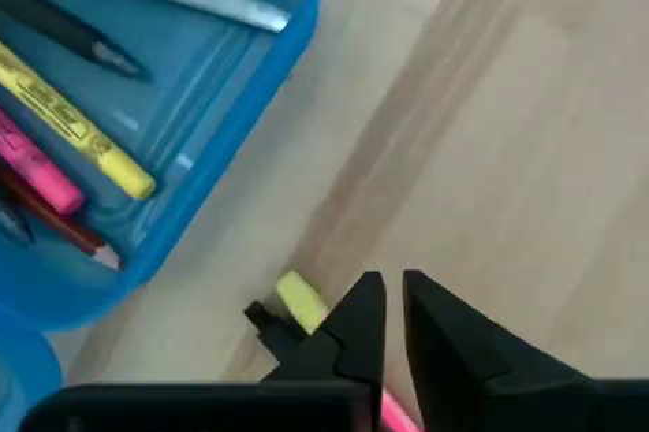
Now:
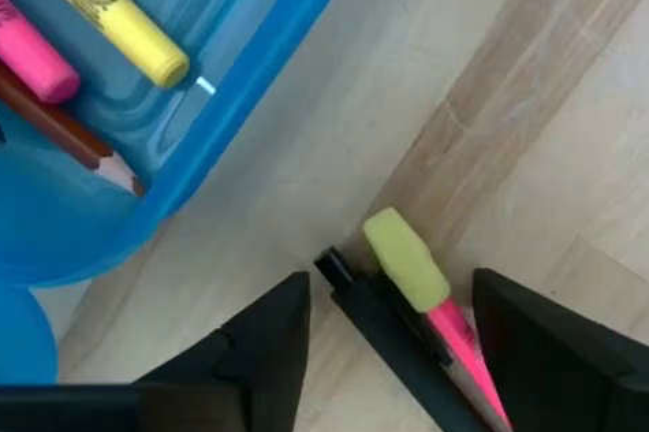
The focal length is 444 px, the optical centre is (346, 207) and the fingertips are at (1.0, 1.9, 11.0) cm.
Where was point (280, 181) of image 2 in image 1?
[224, 258]
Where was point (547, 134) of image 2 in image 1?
[394, 214]
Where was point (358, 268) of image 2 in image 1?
[274, 314]
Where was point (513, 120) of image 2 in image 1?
[373, 207]
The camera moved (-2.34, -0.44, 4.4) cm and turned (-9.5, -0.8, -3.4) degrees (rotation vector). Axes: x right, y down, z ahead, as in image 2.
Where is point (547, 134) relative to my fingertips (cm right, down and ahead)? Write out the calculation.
Match in image 1: (394, 214)
Lens distortion: small
With the camera's turn undone = (394, 214) rotated by (9.5, 0.8, 3.4) degrees = (403, 143)
Disparity in x = 403 - 547 = -144 px
Pixels from centre = 403 - 346 = 57 px
Depth = (focal length * move right - pixels from centre * move ahead) / disparity = (444 * (-2.34) - 57 * 4.4) / (-144) = (-1038.96 - 250.8) / (-144) = -1289.76 / (-144) = 9.0 cm
Right of the camera = (x - centre x) * depth / focal length = (547 - 346) * 9.0 / 444 = 4.1 cm
Down from the camera = (y - centre y) * depth / focal length = (134 - 207) * 9.0 / 444 = -1.5 cm
Offset = (right, down, depth) - fingertips = (4.1, -1.5, 9.0) - (1.0, 1.9, 11.0) = (3.1, -3.4, -2.0) cm
If I closed now, would that point be between the fingertips? no
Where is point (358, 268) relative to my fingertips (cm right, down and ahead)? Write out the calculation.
Match in image 1: (274, 314)
Lens distortion: small
With the camera's turn undone = (274, 314) rotated by (9.5, 0.8, 3.4) degrees = (278, 234)
Disparity in x = 278 - 358 = -80 px
Pixels from centre = 278 - 346 = -68 px
Depth = (focal length * move right - pixels from centre * move ahead) / disparity = (444 * (-2.34) - (-68) * 4.4) / (-80) = (-1038.96 - (-299.2)) / (-80) = -739.76 / (-80) = 9.2 cm
Right of the camera = (x - centre x) * depth / focal length = (358 - 346) * 9.2 / 444 = 0.2 cm
Down from the camera = (y - centre y) * depth / focal length = (268 - 207) * 9.2 / 444 = 1.3 cm
Offset = (right, down, depth) - fingertips = (0.2, 1.3, 9.2) - (1.0, 1.9, 11.0) = (-0.8, -0.6, -1.8) cm
If I closed now, would that point be between the fingertips? maybe
